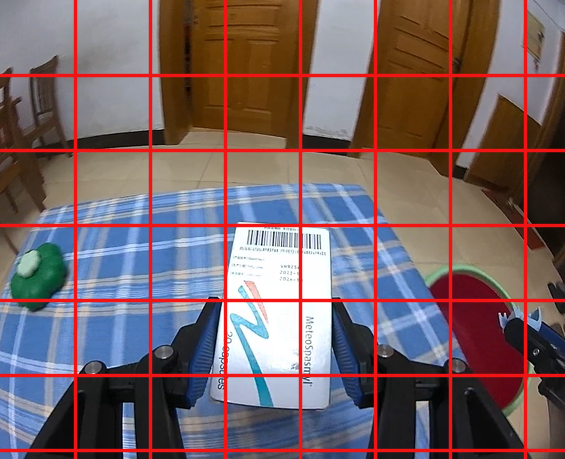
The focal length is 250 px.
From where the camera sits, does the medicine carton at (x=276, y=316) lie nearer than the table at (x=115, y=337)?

Yep

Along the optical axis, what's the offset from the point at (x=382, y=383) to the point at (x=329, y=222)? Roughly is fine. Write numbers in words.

Two hundred sixty-seven millimetres

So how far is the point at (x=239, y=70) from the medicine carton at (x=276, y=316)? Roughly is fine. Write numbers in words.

One thousand nine hundred two millimetres

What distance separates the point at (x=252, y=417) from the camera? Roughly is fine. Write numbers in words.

One hundred fifty-five millimetres

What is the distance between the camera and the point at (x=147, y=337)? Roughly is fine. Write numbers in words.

One hundred ninety-one millimetres

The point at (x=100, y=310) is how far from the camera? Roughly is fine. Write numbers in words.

One hundred ninety-nine millimetres

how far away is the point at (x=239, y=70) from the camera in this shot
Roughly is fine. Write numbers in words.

One thousand five hundred fifty-eight millimetres

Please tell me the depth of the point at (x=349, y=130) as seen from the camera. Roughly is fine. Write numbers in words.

One thousand six hundred twenty-three millimetres

